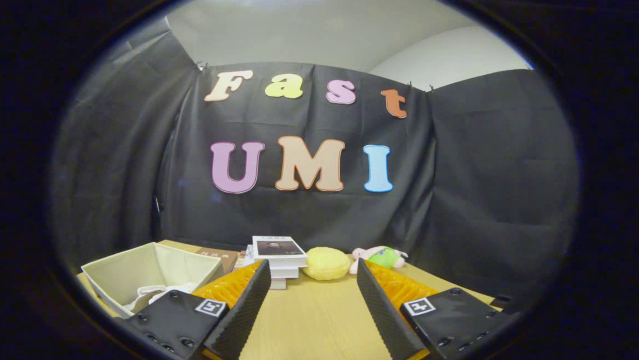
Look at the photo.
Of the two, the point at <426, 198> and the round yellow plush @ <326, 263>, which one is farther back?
The point at <426, 198>.

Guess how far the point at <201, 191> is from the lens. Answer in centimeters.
86.2 centimeters.

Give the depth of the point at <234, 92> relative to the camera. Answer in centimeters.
95.3 centimeters.

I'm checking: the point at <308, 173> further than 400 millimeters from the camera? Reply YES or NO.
YES.

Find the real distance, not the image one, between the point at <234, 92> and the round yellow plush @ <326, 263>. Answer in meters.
1.203 meters.

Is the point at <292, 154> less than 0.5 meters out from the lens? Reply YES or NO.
NO.

